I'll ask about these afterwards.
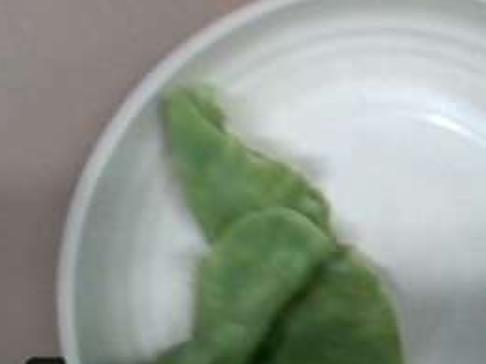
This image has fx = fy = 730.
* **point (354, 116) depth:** 9 inches
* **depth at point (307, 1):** 8 inches
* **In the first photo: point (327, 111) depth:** 9 inches
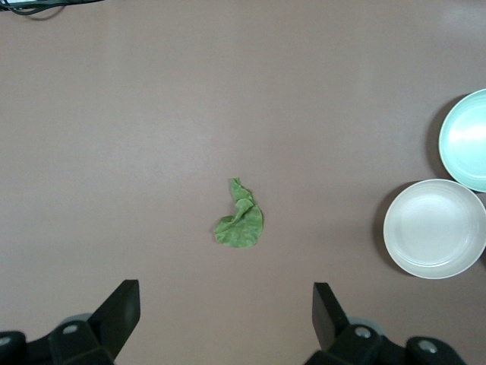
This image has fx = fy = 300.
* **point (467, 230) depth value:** 23 inches
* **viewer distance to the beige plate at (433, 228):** 23 inches
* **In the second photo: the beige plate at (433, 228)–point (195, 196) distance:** 19 inches
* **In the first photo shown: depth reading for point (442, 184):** 9 inches
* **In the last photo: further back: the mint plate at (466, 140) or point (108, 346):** The mint plate at (466, 140)
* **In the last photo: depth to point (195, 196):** 25 inches
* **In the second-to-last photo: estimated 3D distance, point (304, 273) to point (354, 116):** 2 inches
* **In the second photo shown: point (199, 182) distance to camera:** 25 inches
